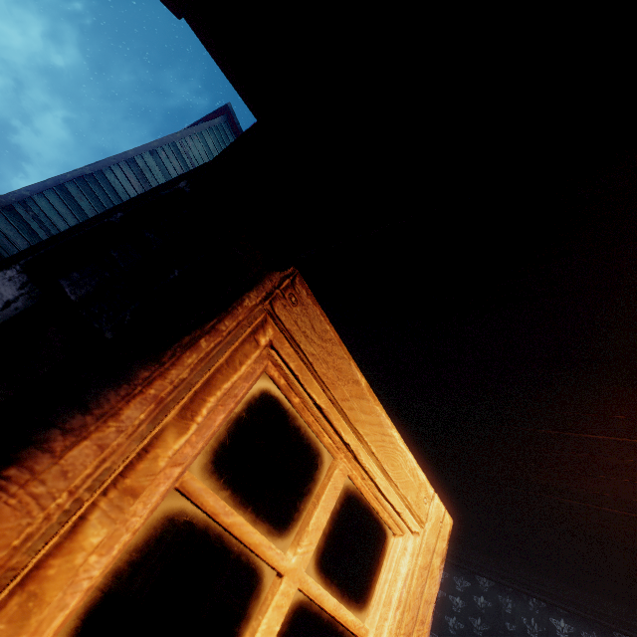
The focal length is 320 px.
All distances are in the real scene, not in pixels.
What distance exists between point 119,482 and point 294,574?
54cm

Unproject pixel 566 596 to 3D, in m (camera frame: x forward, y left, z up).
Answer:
(5.37, -4.19, -4.69)

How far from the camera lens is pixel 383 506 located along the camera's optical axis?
1.10 m

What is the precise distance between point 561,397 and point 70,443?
3.55m

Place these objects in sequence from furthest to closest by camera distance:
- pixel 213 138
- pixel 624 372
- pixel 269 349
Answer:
pixel 213 138
pixel 624 372
pixel 269 349

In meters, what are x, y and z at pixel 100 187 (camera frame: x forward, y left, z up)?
(7.00, 4.80, 2.87)

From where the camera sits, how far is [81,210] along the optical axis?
6.73 m

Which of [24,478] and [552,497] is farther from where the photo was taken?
[552,497]

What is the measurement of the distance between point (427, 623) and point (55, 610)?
1.31 meters

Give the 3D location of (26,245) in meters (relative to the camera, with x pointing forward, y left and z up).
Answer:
(6.04, 5.54, 1.39)

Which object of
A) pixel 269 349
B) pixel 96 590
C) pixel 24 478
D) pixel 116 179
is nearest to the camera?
pixel 24 478

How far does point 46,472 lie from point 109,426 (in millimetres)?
94

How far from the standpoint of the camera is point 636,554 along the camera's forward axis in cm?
379

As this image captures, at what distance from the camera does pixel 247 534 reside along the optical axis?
720 mm

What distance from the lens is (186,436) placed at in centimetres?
62

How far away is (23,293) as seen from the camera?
511 mm

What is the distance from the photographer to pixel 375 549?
6.19m

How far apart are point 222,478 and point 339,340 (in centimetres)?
376

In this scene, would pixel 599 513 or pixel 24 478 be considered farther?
pixel 599 513

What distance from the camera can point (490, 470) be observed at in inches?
162

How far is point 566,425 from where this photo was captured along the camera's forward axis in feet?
10.00

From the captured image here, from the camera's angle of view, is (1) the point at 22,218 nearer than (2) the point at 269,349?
No

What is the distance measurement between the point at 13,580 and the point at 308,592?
66cm
